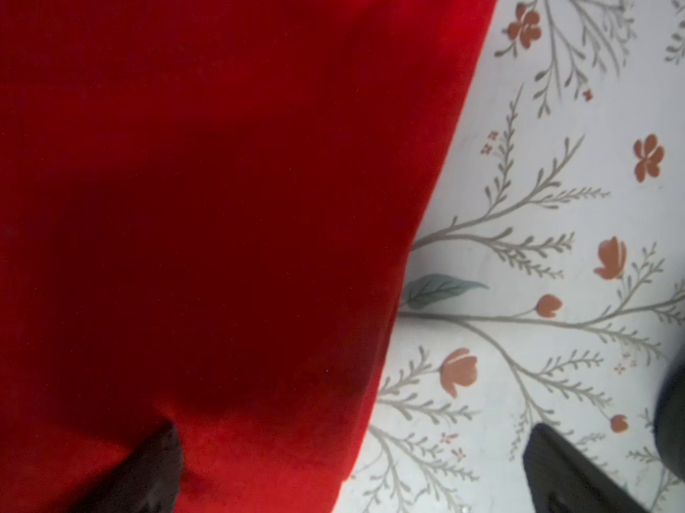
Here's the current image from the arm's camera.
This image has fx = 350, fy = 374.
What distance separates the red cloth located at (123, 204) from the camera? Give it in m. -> 0.081
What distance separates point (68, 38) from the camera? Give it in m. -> 0.073
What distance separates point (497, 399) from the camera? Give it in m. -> 0.129
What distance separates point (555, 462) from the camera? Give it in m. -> 0.081
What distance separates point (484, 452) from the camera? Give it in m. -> 0.130
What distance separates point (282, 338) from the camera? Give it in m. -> 0.094
